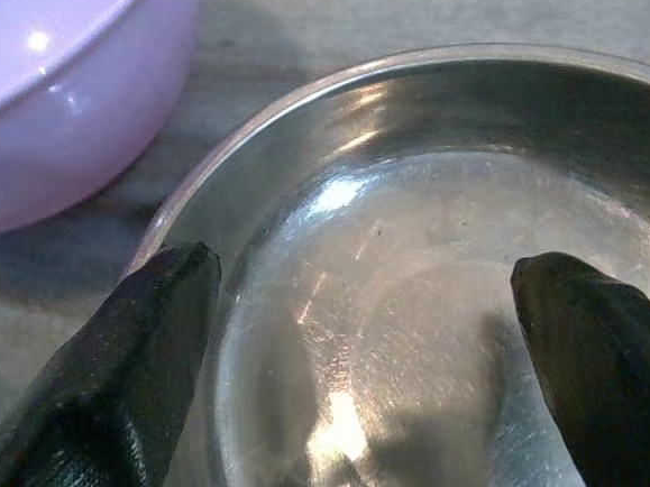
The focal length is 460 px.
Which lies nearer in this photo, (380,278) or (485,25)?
(380,278)

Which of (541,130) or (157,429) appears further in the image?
(541,130)

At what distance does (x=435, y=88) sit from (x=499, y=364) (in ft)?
0.234

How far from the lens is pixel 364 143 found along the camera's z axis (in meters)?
0.129

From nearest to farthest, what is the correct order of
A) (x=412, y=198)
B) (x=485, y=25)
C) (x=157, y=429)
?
1. (x=157, y=429)
2. (x=412, y=198)
3. (x=485, y=25)

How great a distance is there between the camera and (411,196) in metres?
0.133

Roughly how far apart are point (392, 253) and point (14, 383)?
0.359 feet

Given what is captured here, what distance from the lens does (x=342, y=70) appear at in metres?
0.115

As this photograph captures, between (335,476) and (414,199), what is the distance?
76 millimetres

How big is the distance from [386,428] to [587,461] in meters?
0.045

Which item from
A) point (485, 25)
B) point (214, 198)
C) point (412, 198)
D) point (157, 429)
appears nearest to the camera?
point (157, 429)

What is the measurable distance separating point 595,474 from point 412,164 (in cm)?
8.8

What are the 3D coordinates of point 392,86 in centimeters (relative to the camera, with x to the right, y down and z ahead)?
(1.7, -4.0, 11.8)

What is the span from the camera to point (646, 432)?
0.062 metres

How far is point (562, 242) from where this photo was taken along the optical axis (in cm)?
12.6

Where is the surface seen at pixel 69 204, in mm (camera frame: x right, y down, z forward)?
(-82, -12, 144)

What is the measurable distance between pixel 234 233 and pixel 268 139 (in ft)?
0.086

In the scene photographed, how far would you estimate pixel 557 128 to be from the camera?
12.4 cm

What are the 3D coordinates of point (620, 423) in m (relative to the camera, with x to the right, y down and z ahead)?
(0.042, 0.026, 0.067)

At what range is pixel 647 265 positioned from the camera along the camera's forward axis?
0.397ft

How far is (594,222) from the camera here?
0.414ft

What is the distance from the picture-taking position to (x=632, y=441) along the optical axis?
64 millimetres
